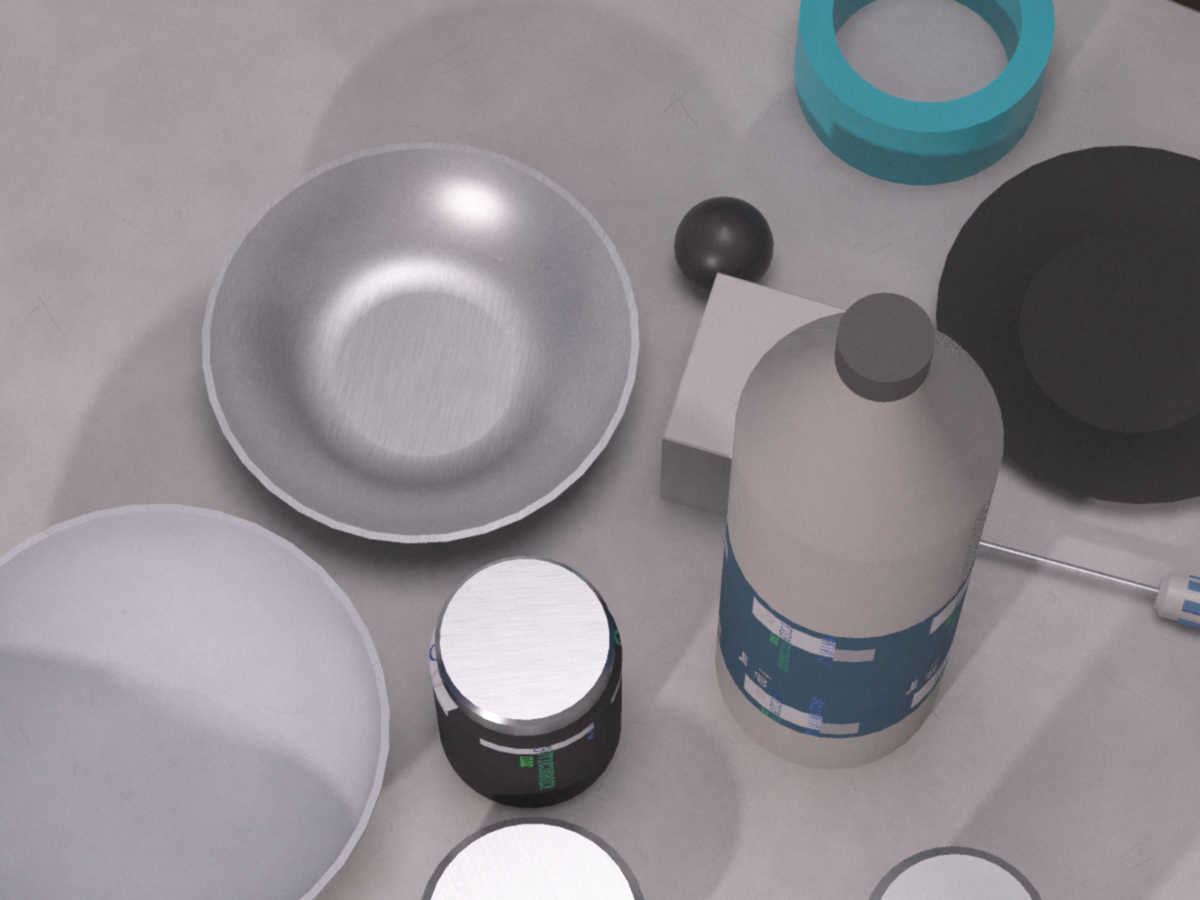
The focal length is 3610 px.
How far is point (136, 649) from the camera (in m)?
1.388
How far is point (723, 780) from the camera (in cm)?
137.6
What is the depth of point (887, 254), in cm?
145.8
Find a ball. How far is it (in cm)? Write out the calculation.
Position in the image: (723, 242)
Edges: (674, 253), (771, 232)
Size in pixels = sqrt((771 - 674)^2 + (253 - 232)^2) = 99 px
Physical size: about 4.0 cm
Depth = focal length * physical size / size in pixels = 3610 * 4.0 / 99 = 145.9 cm
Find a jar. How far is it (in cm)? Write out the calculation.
Position in the image: (527, 682)
Edges: (432, 682), (621, 682)
Size in pixels = 621 - 432 = 189 px
Physical size: about 6.8 cm
Depth = focal length * physical size / size in pixels = 3610 * 6.8 / 189 = 129.9 cm
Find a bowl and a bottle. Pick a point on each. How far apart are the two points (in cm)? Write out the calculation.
Bowl: pixel (420, 342), depth: about 144.0 cm
Bottle: pixel (852, 531), depth: about 115.5 cm
Gap across the image: about 16.7 cm
Depth gap = 144.0 - 115.5 = 28.5 cm
Total distance = sqrt(gap across the image^2 + depth gap^2) = sqrt(16.7^2 + 28.5^2) = 33.0 cm
